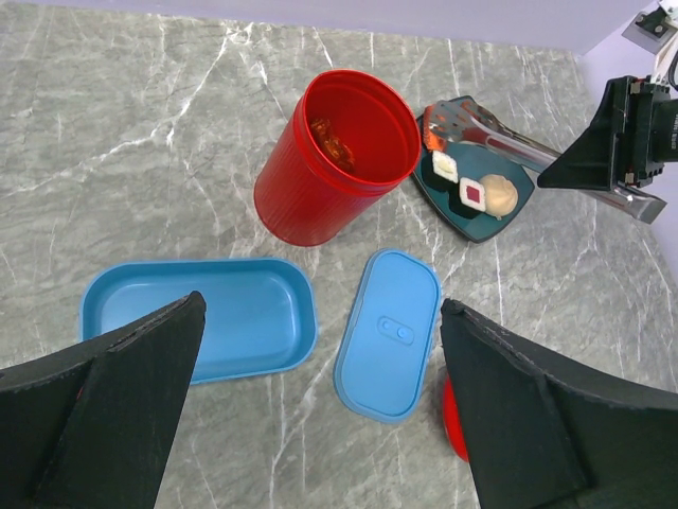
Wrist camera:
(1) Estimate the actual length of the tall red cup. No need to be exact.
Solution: About 178 mm
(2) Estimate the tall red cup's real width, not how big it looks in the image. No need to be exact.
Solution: About 98 mm
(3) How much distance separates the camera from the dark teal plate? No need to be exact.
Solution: About 578 mm
